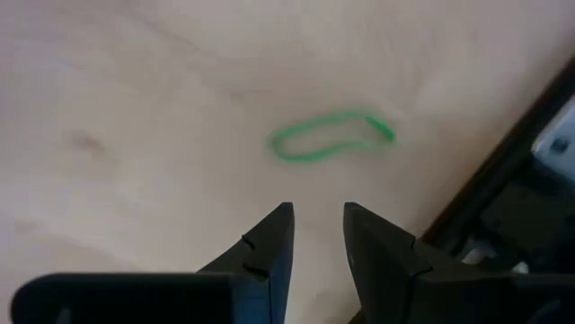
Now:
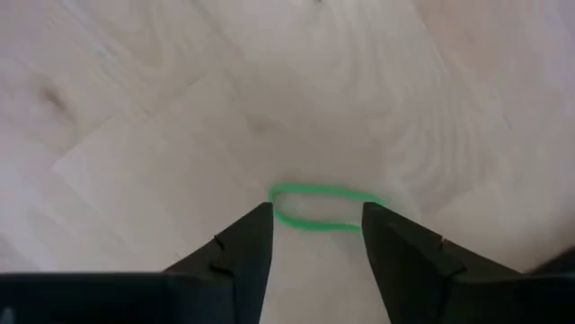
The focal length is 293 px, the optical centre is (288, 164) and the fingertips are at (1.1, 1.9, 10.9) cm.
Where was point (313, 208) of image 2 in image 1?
[310, 142]
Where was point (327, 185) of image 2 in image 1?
[314, 119]
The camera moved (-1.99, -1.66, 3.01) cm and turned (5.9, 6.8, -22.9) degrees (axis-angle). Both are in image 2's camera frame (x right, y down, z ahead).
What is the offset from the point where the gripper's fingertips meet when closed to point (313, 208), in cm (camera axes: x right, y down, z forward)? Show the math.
Match in image 1: (310, 142)
Lens distortion: small
Corrected for the turn = (310, 142) rotated by (-5.9, -6.8, 22.9) degrees = (277, 175)
Shift in x = 277 − 313 = -36 px
Pixels from centre = 277 − 288 = -11 px
Depth = (focal length × move right − pixels from centre × move ahead) / shift = (293 × (-1.99) − (-11) × 3.01) / (-36) = (-583.07 − (-33.11)) / (-36) = -549.96 / (-36) = 15.3 cm
Right of the camera = (x − centre x) × depth / focal length = (313 − 288) × 15.3 / 293 = 1.3 cm
Down from the camera = (y − centre y) × depth / focal length = (208 − 164) × 15.3 / 293 = 2.3 cm
Offset = (right, down, depth) − fingertips = (1.3, 2.3, 15.3) − (1.1, 1.9, 10.9) = (0.2, 0.4, 4.4) cm
Between the fingers? no
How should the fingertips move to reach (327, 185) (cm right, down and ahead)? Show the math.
Match in image 1: (314, 119)
Lens distortion: small
Corrected for the turn = (314, 119) rotated by (-5.9, -6.8, 22.9) degrees = (289, 156)
Shift in x = 289 − 327 = -38 px
Pixels from centre = 289 − 288 = 1 px
Depth = (focal length × move right − pixels from centre × move ahead) / shift = (293 × (-1.99) − 1 × 3.01) / (-38) = (-583.07 − 3.01) / (-38) = -586.08 / (-38) = 15.4 cm
Right of the camera = (x − centre x) × depth / focal length = (327 − 288) × 15.4 / 293 = 2.0 cm
Down from the camera = (y − centre y) × depth / focal length = (185 − 164) × 15.4 / 293 = 1.1 cm
Offset = (right, down, depth) − fingertips = (2.0, 1.1, 15.4) − (1.1, 1.9, 10.9) = (0.9, -0.8, 4.5) cm
Between the fingers? no
